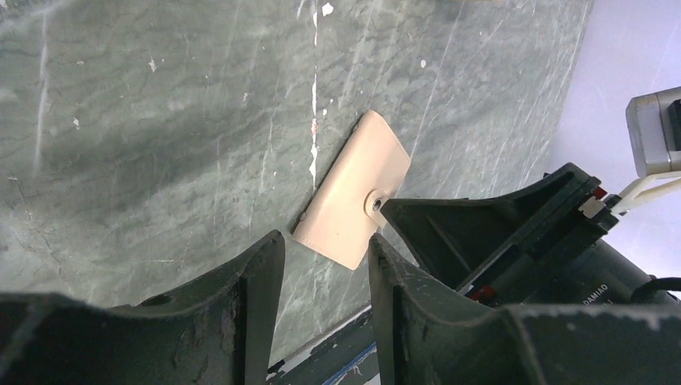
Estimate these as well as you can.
Of the two, the surface at (x=341, y=292) and the surface at (x=30, y=270), the farther is the surface at (x=341, y=292).
Relative to the camera, the surface at (x=410, y=126) sits at a depth of 30 cm.
The camera is separated from the surface at (x=137, y=183) by 16 cm.
The real-world distance between the surface at (x=265, y=111) and the surface at (x=151, y=125) is approximately 6 cm.
The surface at (x=151, y=125) lies at roughly 16 cm from the camera.
